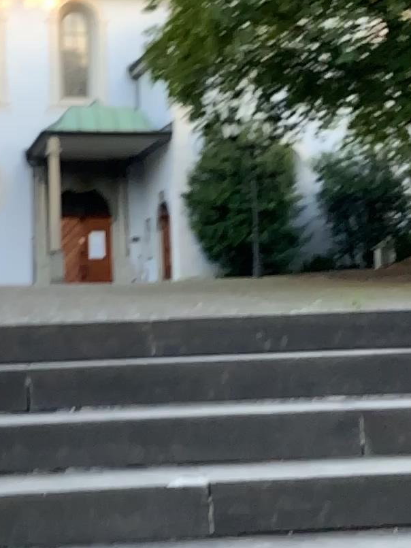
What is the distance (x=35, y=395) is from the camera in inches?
140

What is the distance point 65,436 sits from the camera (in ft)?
10.9

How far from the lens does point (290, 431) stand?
3365mm

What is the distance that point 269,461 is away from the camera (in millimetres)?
3213

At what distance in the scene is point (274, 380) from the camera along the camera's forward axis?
3.66 meters
